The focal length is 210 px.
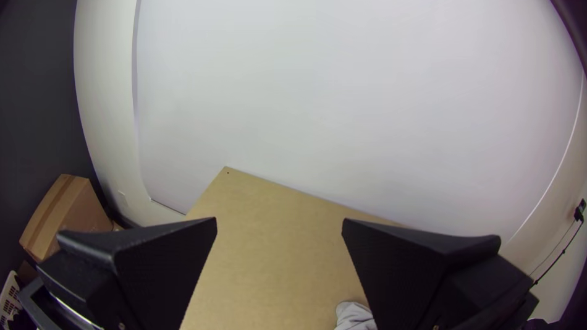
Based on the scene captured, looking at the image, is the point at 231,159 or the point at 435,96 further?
the point at 231,159

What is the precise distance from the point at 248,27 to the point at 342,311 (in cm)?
66.2

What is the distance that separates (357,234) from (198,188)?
748mm

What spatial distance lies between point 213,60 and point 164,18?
0.751 feet

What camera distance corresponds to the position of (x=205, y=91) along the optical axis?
53.1 centimetres

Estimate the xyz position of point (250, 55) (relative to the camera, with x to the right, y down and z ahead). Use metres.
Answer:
(-0.101, -0.267, 0.466)

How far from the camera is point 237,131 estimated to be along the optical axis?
1.911ft

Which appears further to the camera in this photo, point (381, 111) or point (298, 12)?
point (381, 111)

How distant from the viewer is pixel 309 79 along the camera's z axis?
0.48 metres

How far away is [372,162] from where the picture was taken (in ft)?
1.86

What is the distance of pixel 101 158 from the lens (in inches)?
31.85

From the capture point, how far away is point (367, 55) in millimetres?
423

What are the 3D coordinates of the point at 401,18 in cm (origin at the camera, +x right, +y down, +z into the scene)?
(25.2, -33.3, 35.6)

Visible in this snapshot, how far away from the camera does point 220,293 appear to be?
1.111 ft

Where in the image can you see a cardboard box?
(68, 212)

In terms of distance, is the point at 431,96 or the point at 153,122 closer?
the point at 431,96

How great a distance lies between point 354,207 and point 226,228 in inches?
15.84

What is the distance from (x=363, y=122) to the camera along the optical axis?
1.686 feet
